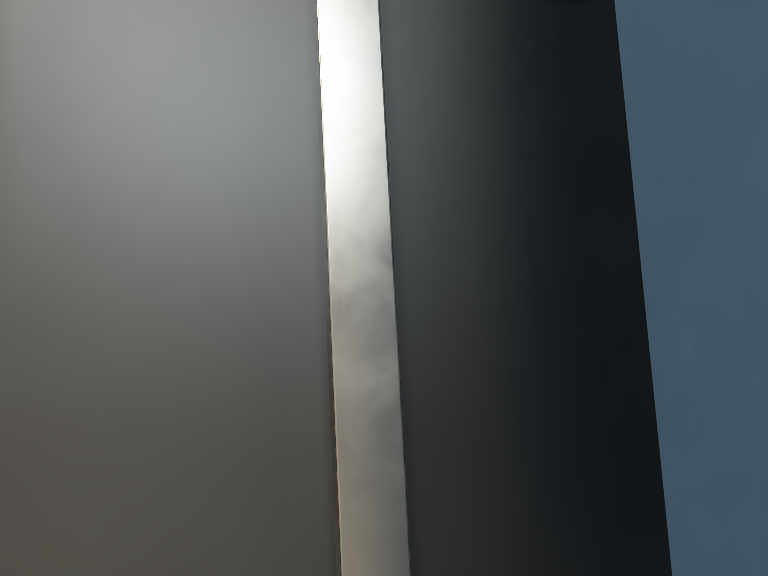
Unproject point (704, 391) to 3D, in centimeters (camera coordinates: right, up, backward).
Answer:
(11.6, -3.8, -18.2)

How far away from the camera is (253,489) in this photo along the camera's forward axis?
385 mm

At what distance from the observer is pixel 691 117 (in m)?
0.184

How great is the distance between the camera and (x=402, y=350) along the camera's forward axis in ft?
1.364

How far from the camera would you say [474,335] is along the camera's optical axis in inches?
16.85

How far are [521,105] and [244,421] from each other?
364 millimetres

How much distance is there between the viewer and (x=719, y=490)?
17.7cm

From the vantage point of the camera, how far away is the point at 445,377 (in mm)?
420

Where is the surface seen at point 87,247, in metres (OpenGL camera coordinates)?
(-0.225, 0.031, -0.381)

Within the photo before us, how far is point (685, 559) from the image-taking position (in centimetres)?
19.4

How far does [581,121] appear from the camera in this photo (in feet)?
1.531

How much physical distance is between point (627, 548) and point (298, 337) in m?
0.336

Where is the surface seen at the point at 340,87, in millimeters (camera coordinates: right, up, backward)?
(-33, 153, -382)

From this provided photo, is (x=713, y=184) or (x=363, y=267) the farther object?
(x=363, y=267)

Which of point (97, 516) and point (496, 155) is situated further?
point (496, 155)

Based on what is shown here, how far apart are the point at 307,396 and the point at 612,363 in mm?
270

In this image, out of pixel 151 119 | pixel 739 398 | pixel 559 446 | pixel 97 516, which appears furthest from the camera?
pixel 559 446

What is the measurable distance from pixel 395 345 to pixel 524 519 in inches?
7.61

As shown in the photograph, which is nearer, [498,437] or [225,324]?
[225,324]

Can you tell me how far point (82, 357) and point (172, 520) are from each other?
0.138m

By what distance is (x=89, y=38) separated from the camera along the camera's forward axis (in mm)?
396

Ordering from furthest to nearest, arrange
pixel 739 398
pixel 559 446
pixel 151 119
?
1. pixel 559 446
2. pixel 151 119
3. pixel 739 398

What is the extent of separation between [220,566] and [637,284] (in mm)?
422
